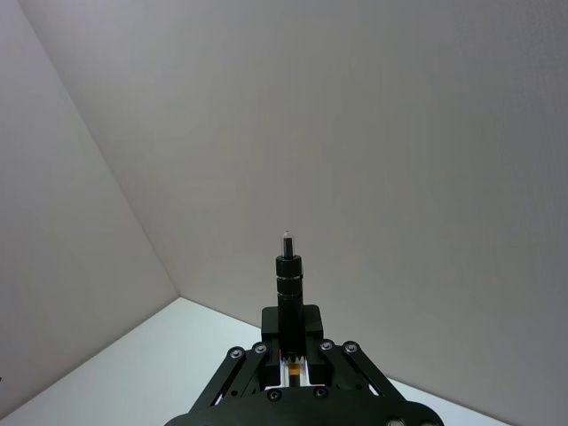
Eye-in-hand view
[request] How much farther into the scene does the spot at column 243, row 342 lie than the pen @ column 291, row 283, in cm? Leave out the unit.
[reply] 44.6
[request] How far away from the viewer does the spot at column 144, row 66 sit, in cm? Leave out the unit.
[reply] 47.0
[request] Range to the spot at column 232, row 135, in cm? Leave out the unit.
[reply] 40.5
[request] Camera-to-spot at column 272, row 354 range, in cm? Leave out the unit.
[reply] 14.9
[request] Which is nearer to the camera, would you say: the spot at column 358, row 35 or the spot at column 89, row 399?
[reply] spot at column 358, row 35
[request] Distance of the spot at column 521, row 141 from the lens, in cm? Leave out the unit.
[reply] 20.1
[request] Find the real distance, not the image one, between the spot at column 243, row 342 and the pen @ column 291, row 283. In cm, please. Leave out the unit.
[reply] 49.0
